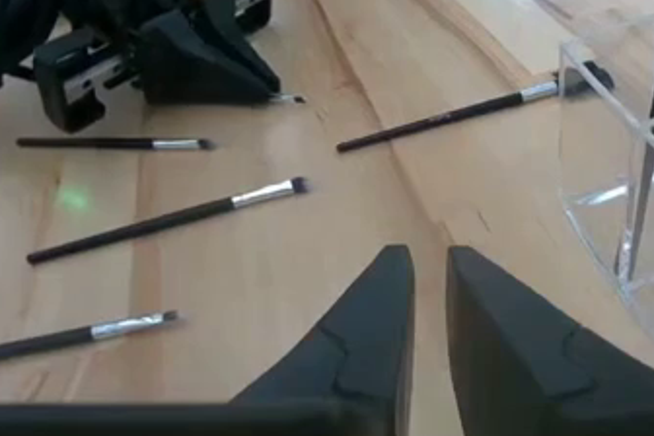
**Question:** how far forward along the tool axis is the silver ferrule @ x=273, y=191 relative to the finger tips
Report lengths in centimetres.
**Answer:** around 19.8 cm

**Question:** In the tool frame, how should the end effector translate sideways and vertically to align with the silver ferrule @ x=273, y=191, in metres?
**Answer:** left: 0.059 m, down: 0.068 m

